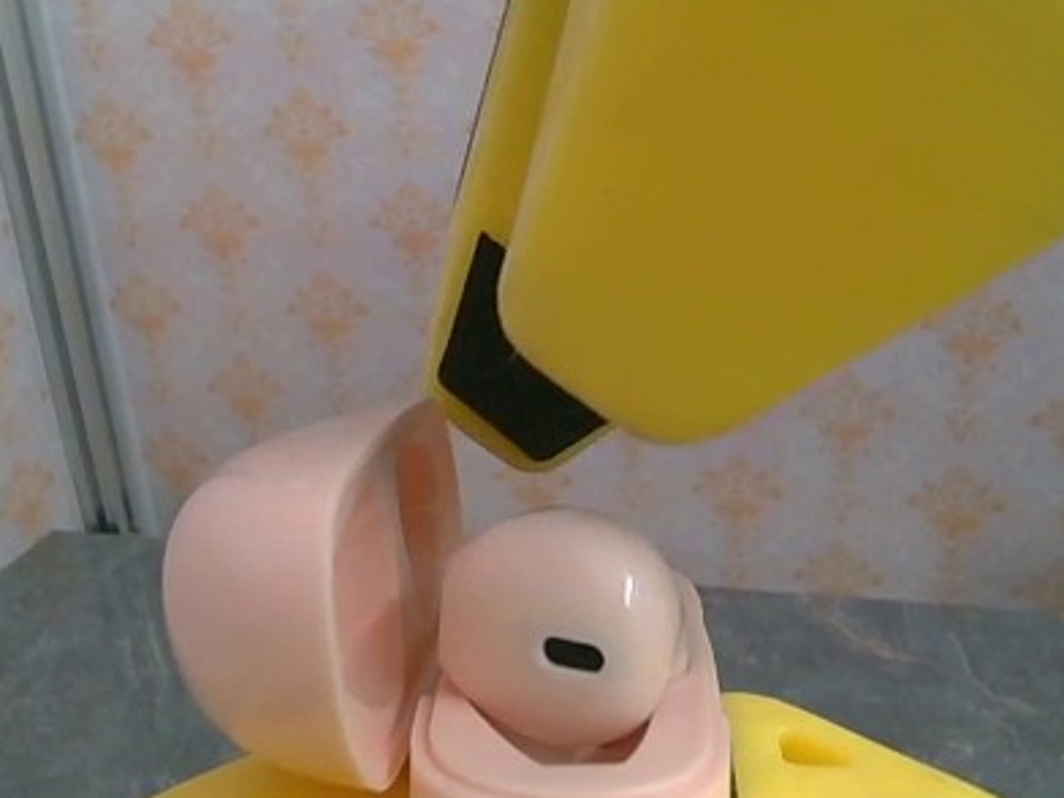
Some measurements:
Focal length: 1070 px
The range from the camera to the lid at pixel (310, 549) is 6.4 centimeters.
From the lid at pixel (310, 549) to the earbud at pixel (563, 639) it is 1.6 centimeters.
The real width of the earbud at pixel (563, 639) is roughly 1.5 centimeters.
